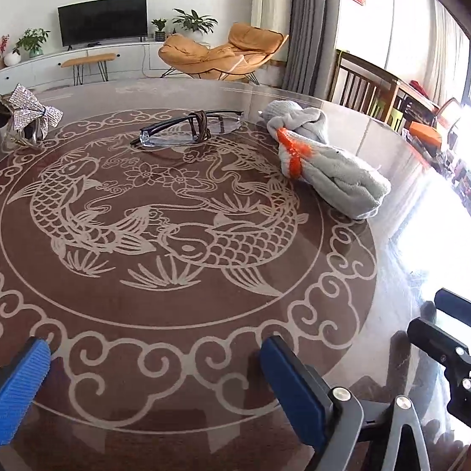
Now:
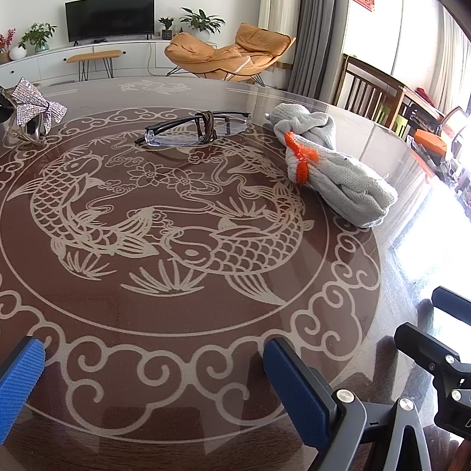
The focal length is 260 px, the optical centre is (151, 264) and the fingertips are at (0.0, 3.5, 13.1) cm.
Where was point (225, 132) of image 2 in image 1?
[219, 131]
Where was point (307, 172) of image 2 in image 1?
[300, 166]
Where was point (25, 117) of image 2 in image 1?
[23, 122]
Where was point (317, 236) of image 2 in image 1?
[311, 229]
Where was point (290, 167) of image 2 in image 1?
[283, 162]
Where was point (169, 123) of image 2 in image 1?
[163, 124]
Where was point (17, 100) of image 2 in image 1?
[14, 106]
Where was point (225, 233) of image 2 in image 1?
[220, 228]
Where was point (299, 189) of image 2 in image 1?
[293, 184]
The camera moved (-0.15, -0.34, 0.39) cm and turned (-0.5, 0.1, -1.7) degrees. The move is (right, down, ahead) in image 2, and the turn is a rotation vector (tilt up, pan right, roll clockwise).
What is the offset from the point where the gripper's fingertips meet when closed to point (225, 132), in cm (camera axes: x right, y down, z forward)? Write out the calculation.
Same point in image 1: (219, 131)
Lens distortion: too large to triangulate
Estimated depth ~ 24.0 cm
Right of the camera ~ 7.7 cm
Down from the camera ~ -13.9 cm
From the fingertips = (right, down, depth) - fingertips = (7.7, -13.9, 24.0) - (0.0, 3.5, 13.1) = (7.7, -17.4, 10.9) cm
Is that point where the fingertips would close? no
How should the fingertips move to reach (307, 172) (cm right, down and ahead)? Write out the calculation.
Same point in image 1: (300, 166)
Lens distortion: too large to triangulate
Estimated depth ~ 16.7 cm
Right of the camera ~ 12.1 cm
Down from the camera ~ -7.2 cm
From the fingertips = (right, down, depth) - fingertips = (12.1, -7.2, 16.7) - (0.0, 3.5, 13.1) = (12.1, -10.7, 3.6) cm
Is that point where the fingertips would close? no
